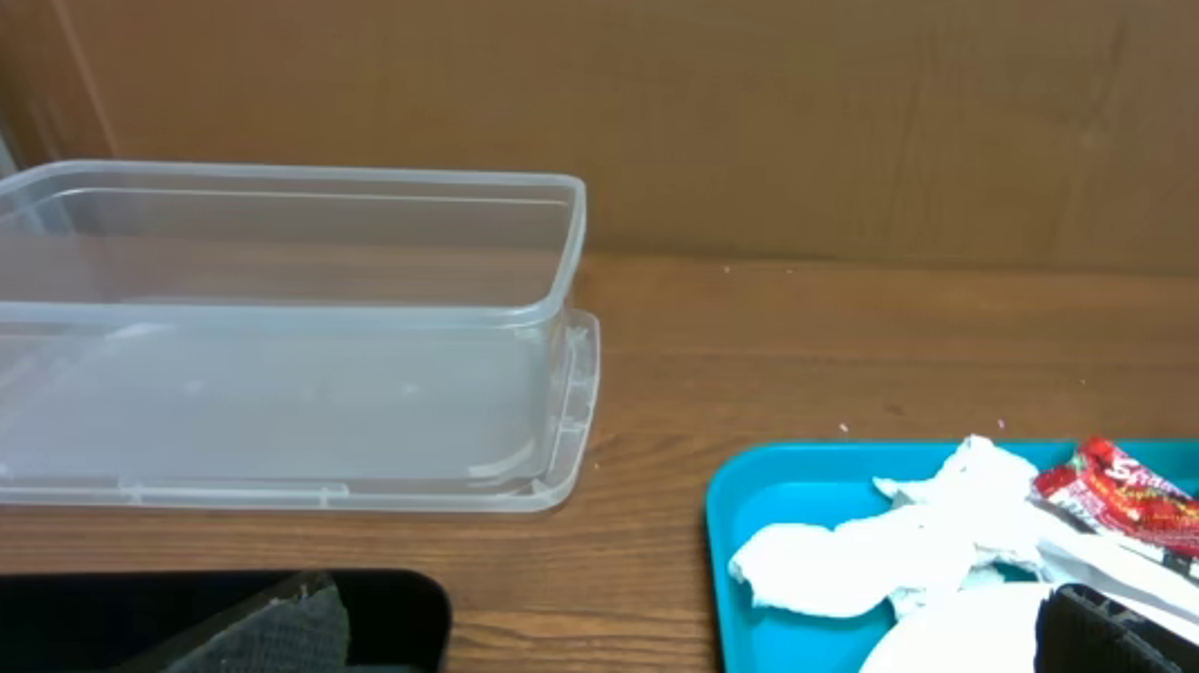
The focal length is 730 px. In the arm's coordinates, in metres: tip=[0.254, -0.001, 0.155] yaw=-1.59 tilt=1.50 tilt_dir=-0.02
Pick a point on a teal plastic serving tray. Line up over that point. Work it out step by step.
Teal plastic serving tray: at (795, 656)
Where the gripper would land: below the image
Gap right in the image ≈ 0.049 m
Gap up in the image ≈ 0.119 m
Image right, in the arm's axes = (cos(yaw), sin(yaw)) = (cos(-1.59), sin(-1.59)) = (-0.019, -1.000)
Image up, in the arm's axes = (-sin(yaw), cos(yaw)) = (1.000, -0.019)
Move = gap right × image right + gap up × image up = 0.049 × (-0.019, -1.000) + 0.119 × (1.000, -0.019) = (0.118, -0.051) m
Target = tip + move = (0.254, -0.001) + (0.118, -0.051) = (0.372, -0.052) m
Distance to move = √(0.118² + (-0.051)²) = 0.129 m
Lined up before the move (within 0.02 m)? 0.129 ≥ 0.02, so no
